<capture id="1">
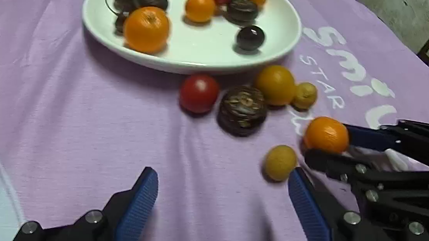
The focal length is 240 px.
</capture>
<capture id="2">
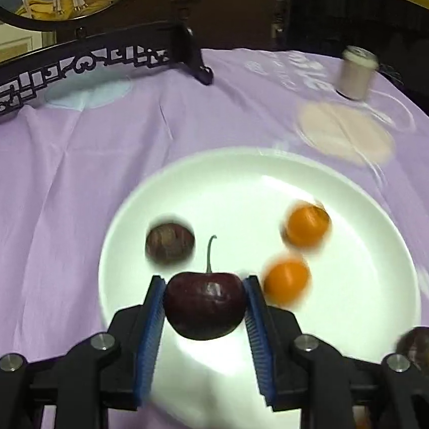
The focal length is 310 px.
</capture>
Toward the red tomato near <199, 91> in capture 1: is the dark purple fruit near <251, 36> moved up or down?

down

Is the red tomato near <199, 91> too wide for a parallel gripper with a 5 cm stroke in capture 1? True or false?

false

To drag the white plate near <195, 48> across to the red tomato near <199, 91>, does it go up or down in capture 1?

down

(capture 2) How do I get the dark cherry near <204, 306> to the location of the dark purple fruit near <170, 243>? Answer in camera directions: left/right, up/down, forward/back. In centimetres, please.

left by 2.5 cm; up by 0.6 cm; forward by 13.2 cm

